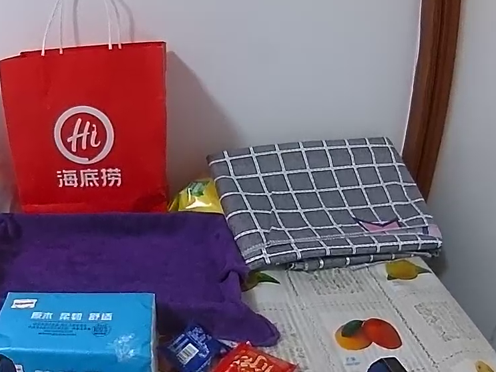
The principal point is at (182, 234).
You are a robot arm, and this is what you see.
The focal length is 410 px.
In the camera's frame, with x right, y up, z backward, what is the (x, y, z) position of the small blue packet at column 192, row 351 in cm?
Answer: [0.0, -10.7, -39.1]
